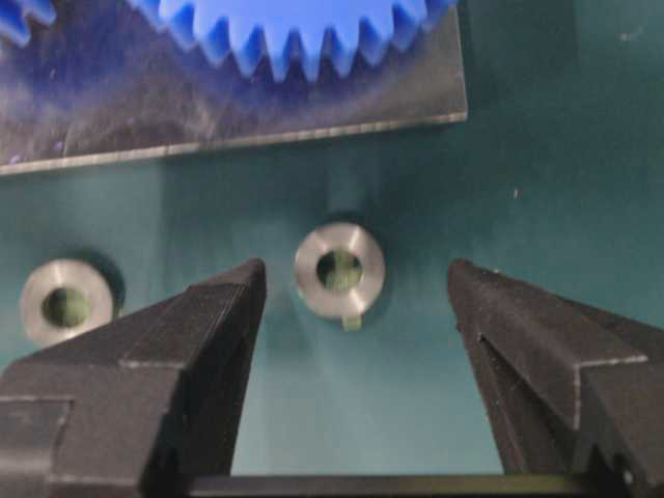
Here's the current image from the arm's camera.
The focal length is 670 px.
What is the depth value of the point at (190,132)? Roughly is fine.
15 cm
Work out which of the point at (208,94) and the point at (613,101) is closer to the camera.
the point at (208,94)
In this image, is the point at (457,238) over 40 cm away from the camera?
no
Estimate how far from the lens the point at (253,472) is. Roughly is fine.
18 cm
